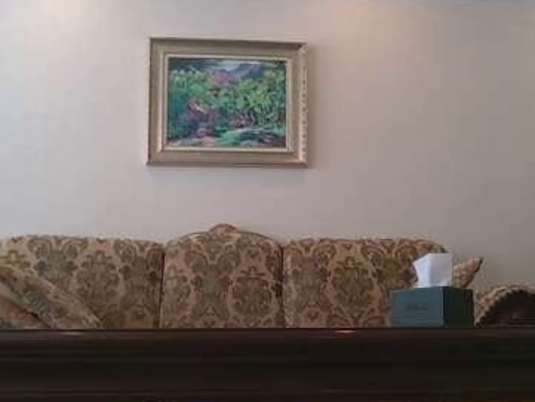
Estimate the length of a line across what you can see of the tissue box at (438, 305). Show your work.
Real size: about 15.7 cm
Endpoints: (391, 307), (473, 305)
Apparent size = sqrt((473 - 391)^2 + (307 - 305)^2) = 82 px
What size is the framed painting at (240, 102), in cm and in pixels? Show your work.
Real size: about 78.1 cm
Endpoints: (150, 102), (306, 102)
Apparent size = 306 - 150 = 156 px
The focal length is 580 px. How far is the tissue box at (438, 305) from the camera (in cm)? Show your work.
Distance = focal length * real size / apparent size = 580 * 15.7 / 82 = 111.0 cm
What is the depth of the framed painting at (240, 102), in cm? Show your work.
Distance = focal length * real size / apparent size = 580 * 78.1 / 156 = 290.4 cm
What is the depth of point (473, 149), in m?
2.988
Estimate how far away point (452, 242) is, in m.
2.920
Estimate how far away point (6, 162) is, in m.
2.813
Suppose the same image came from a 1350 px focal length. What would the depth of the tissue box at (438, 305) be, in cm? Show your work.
Distance = focal length * real size / apparent size = 1350 * 15.7 / 82 = 258.5 cm
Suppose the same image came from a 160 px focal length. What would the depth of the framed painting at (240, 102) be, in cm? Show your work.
Distance = focal length * real size / apparent size = 160 * 78.1 / 156 = 80.1 cm
